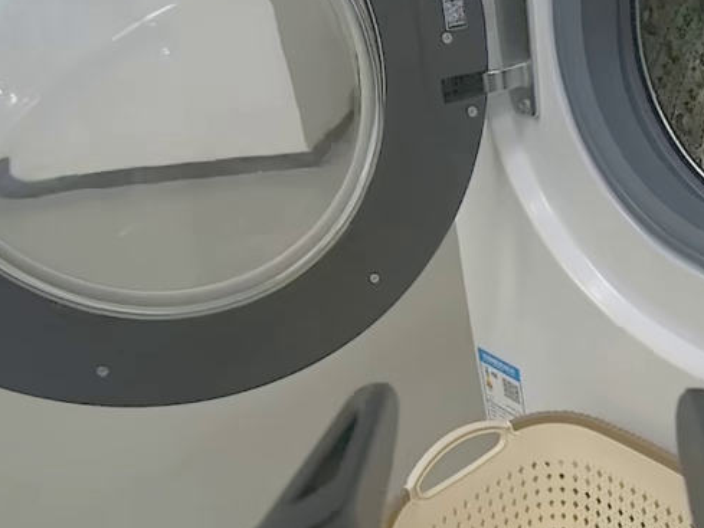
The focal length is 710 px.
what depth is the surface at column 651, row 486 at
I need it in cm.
52.7 cm.

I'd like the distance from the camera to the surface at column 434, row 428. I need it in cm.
81.0 cm.

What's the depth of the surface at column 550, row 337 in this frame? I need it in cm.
60.1 cm.

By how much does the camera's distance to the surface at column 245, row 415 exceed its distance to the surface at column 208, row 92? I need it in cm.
46.4 cm.

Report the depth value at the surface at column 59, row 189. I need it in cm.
45.4 cm.

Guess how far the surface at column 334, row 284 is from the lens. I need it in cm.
54.0 cm.

